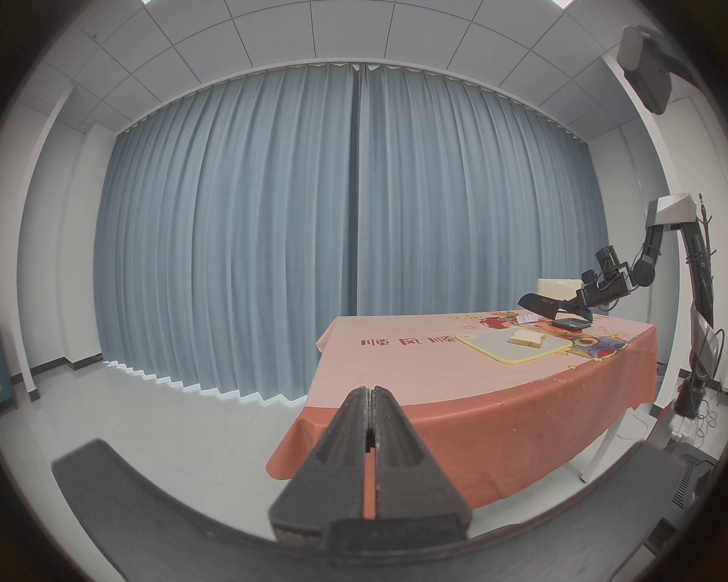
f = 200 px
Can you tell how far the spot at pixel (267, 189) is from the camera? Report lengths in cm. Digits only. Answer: 118.8
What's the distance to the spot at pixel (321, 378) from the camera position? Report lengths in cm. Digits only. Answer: 28.9
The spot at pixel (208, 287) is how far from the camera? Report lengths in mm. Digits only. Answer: 1196
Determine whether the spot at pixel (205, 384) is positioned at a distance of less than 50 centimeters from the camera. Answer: No.
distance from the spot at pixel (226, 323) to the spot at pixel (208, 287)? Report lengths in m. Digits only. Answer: 0.291
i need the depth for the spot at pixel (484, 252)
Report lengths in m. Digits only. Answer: 1.323
